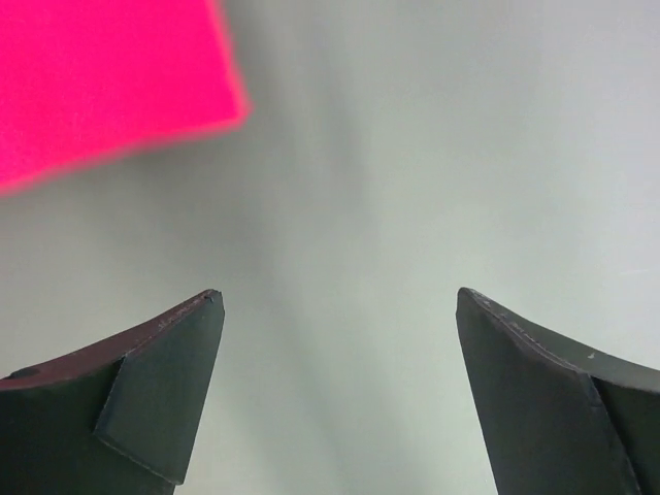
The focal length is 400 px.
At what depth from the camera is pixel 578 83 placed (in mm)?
266

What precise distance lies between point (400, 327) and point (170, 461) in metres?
0.21

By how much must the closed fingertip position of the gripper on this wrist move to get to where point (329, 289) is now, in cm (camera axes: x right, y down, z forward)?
(-0.5, 0.9, 12.9)

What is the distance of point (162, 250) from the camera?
0.840ft

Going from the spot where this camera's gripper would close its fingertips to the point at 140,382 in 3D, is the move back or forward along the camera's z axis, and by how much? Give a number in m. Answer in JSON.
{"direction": "back", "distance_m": 0.060}

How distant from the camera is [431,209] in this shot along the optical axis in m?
0.27

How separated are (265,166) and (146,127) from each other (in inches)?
2.80

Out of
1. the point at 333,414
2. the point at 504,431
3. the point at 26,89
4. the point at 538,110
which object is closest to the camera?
the point at 504,431

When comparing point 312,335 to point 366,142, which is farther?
point 312,335

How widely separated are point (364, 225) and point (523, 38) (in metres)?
0.16

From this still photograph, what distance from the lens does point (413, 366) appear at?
304 millimetres

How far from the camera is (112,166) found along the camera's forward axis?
0.24 meters

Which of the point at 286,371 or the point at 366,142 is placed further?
the point at 286,371

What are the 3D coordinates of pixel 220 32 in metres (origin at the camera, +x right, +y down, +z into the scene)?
(-0.066, -0.124, 0.229)

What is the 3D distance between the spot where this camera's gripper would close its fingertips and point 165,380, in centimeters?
6.6

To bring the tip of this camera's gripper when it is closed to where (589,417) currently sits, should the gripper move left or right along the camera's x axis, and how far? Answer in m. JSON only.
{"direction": "right", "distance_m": 0.043}

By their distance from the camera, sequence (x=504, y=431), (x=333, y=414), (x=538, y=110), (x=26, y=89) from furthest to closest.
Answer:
(x=333, y=414)
(x=538, y=110)
(x=26, y=89)
(x=504, y=431)

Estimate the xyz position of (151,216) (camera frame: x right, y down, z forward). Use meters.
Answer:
(-0.115, -0.020, 0.250)

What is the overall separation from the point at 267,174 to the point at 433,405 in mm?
218

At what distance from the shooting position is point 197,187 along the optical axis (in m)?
0.25

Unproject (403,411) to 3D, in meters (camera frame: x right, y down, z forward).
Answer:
(0.054, 0.128, 0.314)

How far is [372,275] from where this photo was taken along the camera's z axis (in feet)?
0.92

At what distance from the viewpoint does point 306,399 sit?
29.9 cm

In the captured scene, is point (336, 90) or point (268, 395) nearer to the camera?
point (336, 90)

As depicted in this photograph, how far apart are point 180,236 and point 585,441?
23.7 cm

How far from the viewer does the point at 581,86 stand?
267 mm

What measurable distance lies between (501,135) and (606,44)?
0.09 metres
